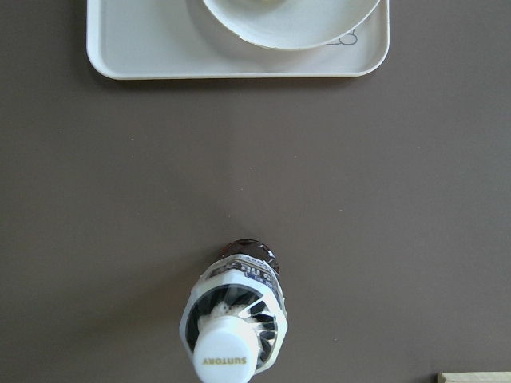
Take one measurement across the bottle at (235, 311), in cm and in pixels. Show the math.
Actual span ≈ 5.8 cm
Edges: (184, 311), (285, 311)
Span in pixels = 285 − 184 = 101 px
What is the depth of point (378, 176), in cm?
37.6
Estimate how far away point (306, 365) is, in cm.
37.6
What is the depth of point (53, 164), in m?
0.388
